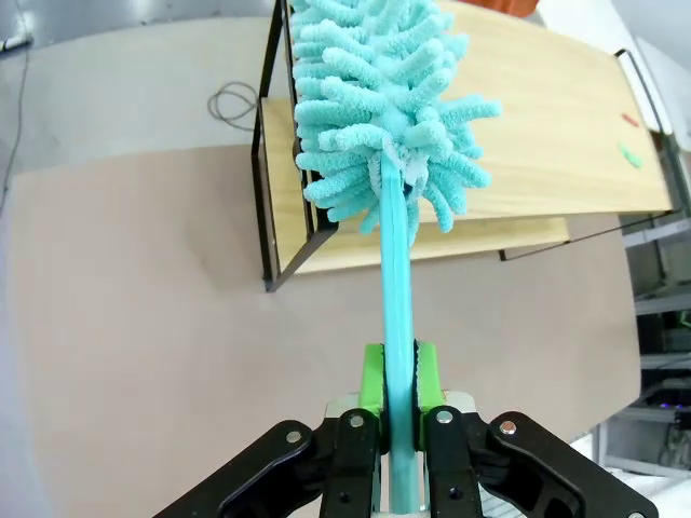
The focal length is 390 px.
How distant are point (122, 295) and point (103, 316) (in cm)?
4.3

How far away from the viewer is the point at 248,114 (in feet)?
4.829

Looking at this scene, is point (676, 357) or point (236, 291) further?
point (676, 357)

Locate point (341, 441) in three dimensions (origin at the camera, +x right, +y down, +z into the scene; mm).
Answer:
(-1, 46, 94)

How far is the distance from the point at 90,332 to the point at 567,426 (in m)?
0.844

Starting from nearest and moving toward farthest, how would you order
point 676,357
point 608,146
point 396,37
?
point 396,37, point 608,146, point 676,357

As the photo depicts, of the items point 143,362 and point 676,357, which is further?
point 676,357

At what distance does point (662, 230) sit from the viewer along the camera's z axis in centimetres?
144.3

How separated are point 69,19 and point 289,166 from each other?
6.142 ft

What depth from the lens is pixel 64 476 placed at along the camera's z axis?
0.403 m

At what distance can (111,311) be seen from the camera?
47.1cm

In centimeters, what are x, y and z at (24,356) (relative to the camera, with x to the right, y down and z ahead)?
(-46.7, 13.2, 41.7)

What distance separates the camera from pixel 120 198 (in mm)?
496

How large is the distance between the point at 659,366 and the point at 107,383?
2.153m

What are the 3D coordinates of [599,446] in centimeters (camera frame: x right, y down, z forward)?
(152.2, 108.9, 182.8)

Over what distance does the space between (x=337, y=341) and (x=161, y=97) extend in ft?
4.507

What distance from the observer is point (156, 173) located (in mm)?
516

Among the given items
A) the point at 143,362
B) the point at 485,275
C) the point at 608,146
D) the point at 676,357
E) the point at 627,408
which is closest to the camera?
the point at 608,146

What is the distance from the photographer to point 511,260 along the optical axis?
2.162 feet

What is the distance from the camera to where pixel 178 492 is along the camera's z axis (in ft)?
1.487

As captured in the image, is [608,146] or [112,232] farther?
[112,232]

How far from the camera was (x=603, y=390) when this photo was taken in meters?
0.684

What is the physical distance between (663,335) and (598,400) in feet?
5.992
